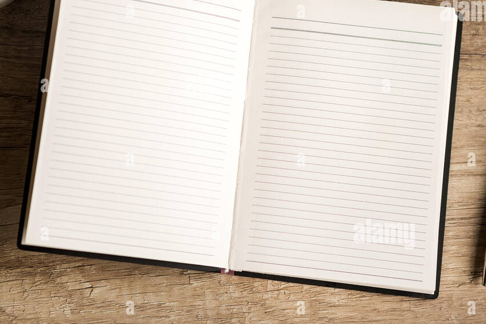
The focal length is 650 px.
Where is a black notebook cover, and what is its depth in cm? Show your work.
Location: (216, 270)
Edge pixels: (31, 155), (442, 214)
Size in pixels = sqrt((442 - 31)^2 + (214 - 155)^2) = 415 px
Physical size: about 24.4 cm
Depth = focal length * physical size / size in pixels = 650 * 24.4 / 415 = 38.2 cm
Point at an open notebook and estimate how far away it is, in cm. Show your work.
Location: (241, 128)
Edge pixels: (39, 95), (448, 163)
Size in pixels = sqrt((448 - 39)^2 + (163 - 95)^2) = 415 px
Physical size: about 24.9 cm
Depth = focal length * physical size / size in pixels = 650 * 24.9 / 415 = 39.0 cm
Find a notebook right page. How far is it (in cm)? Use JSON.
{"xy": [344, 141], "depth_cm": 40.1}
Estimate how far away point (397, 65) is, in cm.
40.3
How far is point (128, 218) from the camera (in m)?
0.38
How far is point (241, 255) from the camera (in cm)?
39.2
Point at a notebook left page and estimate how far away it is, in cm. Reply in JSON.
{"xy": [141, 113], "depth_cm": 38.4}
